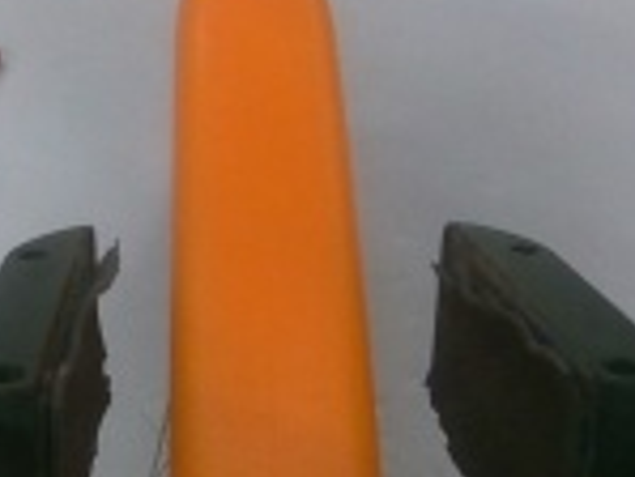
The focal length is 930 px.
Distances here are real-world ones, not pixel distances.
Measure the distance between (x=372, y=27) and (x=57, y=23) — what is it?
70mm

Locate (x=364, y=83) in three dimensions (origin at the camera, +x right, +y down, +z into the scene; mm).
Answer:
(9, -33, 200)

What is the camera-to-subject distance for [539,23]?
0.21 meters

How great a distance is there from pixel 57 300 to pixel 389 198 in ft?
0.37

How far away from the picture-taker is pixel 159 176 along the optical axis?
186 millimetres

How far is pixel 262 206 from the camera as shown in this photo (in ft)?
0.24

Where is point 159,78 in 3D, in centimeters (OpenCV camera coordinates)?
(-3.4, -3.4, 19.7)

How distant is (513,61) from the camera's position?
0.21 meters

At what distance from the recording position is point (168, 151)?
0.19m

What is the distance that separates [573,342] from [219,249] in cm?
3.0

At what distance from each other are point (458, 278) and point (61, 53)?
13.2 cm

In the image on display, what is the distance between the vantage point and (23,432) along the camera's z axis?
2.77 inches

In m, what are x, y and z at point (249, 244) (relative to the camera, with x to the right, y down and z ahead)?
(-0.006, 0.001, 0.074)

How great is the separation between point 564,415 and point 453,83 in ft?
0.45

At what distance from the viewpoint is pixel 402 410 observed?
0.552 feet

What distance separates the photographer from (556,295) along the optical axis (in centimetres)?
8.7

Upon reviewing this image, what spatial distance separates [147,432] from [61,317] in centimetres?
8.4

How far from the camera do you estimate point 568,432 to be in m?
0.07
